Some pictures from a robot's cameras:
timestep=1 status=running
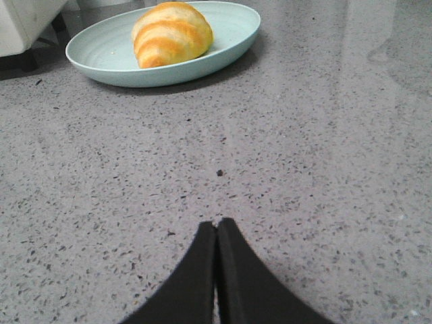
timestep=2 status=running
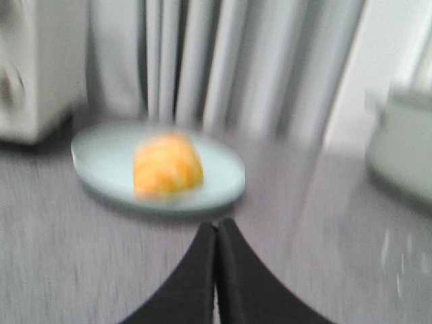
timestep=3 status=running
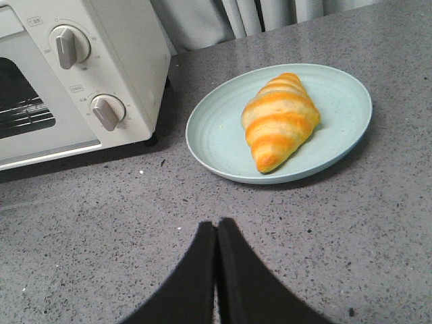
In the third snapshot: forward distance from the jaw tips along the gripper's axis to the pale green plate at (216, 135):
287 mm.
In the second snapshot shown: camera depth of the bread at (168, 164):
365 mm.
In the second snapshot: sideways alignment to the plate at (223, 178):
Right 10 mm.
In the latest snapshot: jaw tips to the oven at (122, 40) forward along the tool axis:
284 mm.
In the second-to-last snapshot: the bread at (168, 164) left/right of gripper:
Left.
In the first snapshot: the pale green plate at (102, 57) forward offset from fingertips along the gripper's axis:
292 mm.
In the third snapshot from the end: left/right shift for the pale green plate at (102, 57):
Left 127 mm.
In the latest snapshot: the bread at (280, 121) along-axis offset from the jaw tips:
222 mm.
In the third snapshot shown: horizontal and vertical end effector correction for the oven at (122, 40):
Left 101 mm, up 60 mm.
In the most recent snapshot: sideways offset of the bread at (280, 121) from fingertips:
Right 64 mm.
